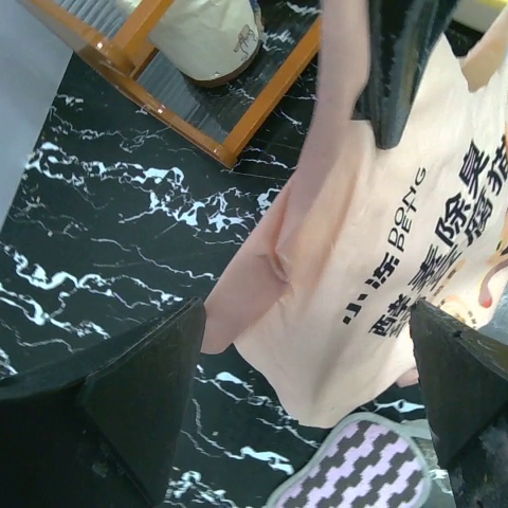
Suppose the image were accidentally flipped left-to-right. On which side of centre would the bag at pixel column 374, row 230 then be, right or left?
left

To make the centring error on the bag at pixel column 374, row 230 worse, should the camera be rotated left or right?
left

